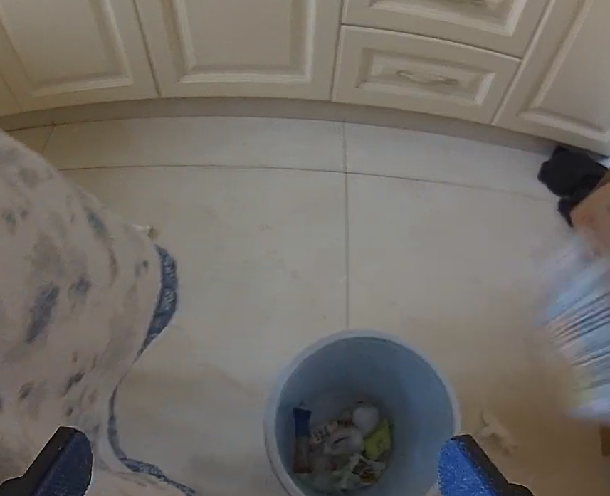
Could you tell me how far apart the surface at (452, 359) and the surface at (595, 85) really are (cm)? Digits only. 71.3
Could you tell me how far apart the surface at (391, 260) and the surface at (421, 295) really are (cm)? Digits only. 9.3
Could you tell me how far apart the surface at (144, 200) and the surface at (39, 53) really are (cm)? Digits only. 43.5
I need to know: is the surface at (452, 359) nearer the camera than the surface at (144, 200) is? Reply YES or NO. YES
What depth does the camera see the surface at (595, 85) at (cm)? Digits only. 81.7
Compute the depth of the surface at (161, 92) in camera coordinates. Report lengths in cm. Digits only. 94.8
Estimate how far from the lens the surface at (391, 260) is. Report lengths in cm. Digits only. 87.9
